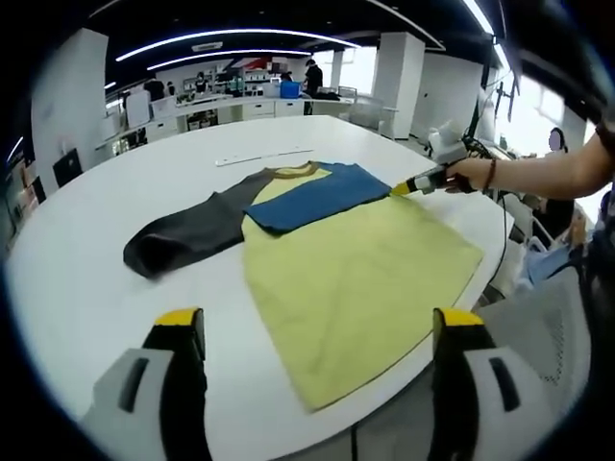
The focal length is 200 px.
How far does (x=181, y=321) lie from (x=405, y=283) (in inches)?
9.66

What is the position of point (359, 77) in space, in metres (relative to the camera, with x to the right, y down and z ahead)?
(1.187, -4.152, 4.429)

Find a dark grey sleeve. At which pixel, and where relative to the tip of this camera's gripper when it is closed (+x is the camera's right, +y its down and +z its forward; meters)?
[183, 240], offset (-0.193, -0.030, 0.125)

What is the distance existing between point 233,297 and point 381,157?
0.58 meters

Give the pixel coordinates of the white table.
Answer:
(67, 240)

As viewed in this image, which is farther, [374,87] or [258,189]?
[374,87]

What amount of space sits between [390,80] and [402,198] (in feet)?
14.74

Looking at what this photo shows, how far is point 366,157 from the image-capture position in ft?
1.94

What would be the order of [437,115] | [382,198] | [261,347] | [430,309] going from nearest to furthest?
[261,347] → [430,309] → [382,198] → [437,115]

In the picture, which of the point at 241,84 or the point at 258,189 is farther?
the point at 241,84

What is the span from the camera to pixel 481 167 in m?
0.27

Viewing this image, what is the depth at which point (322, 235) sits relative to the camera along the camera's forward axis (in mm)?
296

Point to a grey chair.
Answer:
[562,336]

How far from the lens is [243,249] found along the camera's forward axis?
0.863 feet

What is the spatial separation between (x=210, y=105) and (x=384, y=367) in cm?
281.3

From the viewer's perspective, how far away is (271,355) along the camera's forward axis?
0.526 feet

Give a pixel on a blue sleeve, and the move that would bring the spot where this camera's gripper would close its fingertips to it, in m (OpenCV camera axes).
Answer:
[317, 192], offset (0.003, -0.115, 0.256)

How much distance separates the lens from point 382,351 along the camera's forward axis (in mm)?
170

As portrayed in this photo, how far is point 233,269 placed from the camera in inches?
9.24

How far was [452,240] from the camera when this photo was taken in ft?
1.03

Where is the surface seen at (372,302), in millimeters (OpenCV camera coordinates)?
(63, 87, 216)

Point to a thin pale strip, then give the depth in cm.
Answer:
(261, 157), 52.2 cm
